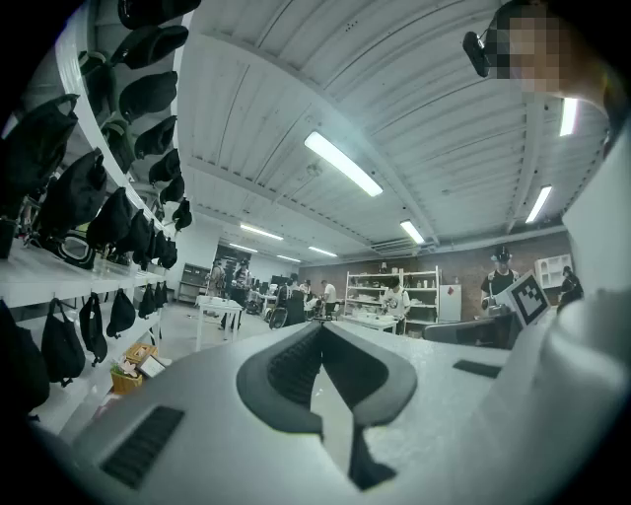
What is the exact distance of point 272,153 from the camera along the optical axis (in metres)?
1.839

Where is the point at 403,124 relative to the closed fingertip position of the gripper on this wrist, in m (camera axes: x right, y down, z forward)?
(0.905, -1.385, 1.057)

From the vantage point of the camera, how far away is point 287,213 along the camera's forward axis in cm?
351.1

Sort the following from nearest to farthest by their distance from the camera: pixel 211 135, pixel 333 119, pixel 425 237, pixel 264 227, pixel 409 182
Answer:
pixel 333 119
pixel 211 135
pixel 409 182
pixel 425 237
pixel 264 227

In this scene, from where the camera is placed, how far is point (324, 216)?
11.385 ft

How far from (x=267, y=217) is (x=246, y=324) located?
2.877 m

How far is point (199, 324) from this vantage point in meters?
1.531

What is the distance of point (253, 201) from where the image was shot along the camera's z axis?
3126 millimetres

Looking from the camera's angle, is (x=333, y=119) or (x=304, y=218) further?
(x=304, y=218)

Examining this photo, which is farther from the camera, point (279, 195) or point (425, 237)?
point (425, 237)

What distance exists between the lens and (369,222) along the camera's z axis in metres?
3.431

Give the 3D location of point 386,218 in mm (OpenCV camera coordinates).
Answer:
(1551, -707, 3115)

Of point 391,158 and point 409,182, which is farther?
point 409,182

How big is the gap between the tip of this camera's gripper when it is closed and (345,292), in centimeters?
545.9

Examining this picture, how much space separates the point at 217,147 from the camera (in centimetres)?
169.0

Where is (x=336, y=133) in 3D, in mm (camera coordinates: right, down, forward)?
(220, -1343, 1452)

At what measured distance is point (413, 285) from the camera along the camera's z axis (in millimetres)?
3605

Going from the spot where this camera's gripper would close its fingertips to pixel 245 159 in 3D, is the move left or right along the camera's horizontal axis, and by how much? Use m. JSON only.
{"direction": "left", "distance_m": 1.108}

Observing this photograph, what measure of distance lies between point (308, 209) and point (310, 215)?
5.39 inches

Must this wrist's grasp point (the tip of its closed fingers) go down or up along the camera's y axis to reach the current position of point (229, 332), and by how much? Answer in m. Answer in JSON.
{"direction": "down", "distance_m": 1.621}

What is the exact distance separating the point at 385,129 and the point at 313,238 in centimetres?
391.2

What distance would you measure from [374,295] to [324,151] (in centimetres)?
436.9

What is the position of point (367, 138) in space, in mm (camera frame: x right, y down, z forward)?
(521, -1172, 1306)

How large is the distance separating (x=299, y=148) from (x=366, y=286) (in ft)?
14.307

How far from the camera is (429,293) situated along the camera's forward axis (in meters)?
3.344

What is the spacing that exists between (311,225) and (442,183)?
10.068 ft

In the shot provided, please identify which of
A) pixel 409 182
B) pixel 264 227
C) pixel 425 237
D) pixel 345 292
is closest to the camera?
pixel 409 182
